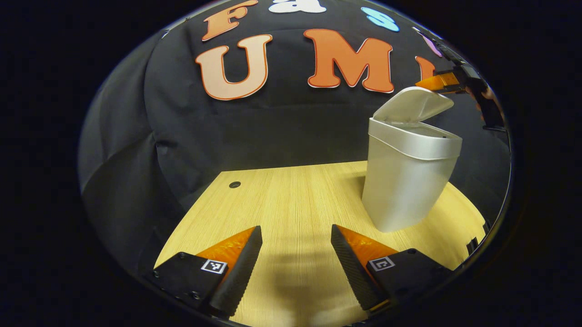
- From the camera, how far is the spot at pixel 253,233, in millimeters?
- That's 126 millimeters.
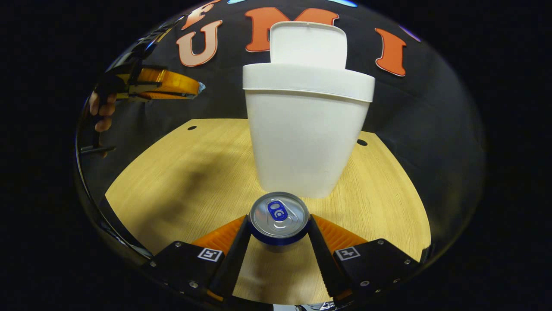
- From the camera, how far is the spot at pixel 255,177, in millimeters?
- That's 347 millimeters.
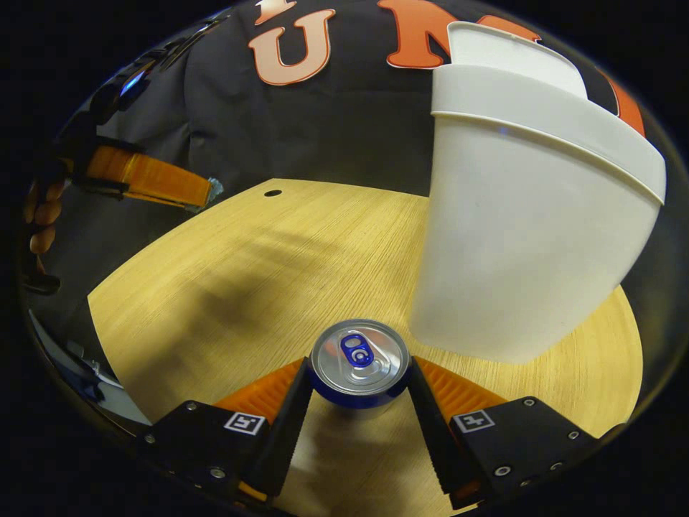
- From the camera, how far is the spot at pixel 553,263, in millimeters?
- That's 101 millimeters.
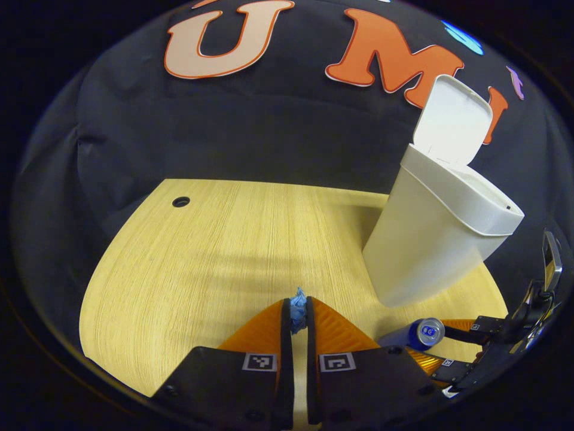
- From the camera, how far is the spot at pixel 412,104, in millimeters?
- That's 310 millimeters.
